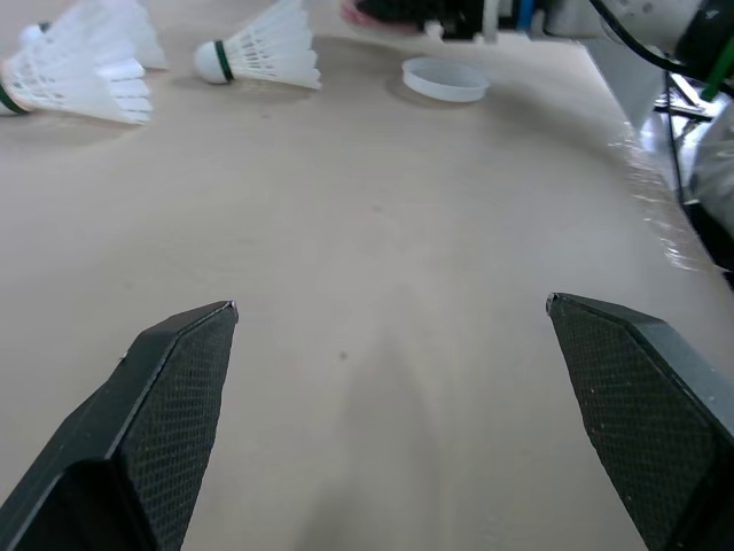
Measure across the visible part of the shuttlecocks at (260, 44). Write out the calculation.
Physical size ≈ 7.1 cm
Edges: (202, 44), (312, 44)
Size in pixels = 312 - 202 = 110 px
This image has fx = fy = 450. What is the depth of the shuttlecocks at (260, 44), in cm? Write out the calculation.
Depth = focal length * physical size / size in pixels = 450 * 7.1 / 110 = 29.0 cm
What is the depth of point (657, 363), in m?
0.067
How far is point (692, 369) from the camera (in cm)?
6.4
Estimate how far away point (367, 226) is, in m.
0.203
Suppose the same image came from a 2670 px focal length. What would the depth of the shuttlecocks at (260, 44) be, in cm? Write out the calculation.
Depth = focal length * physical size / size in pixels = 2670 * 7.1 / 110 = 172.3 cm
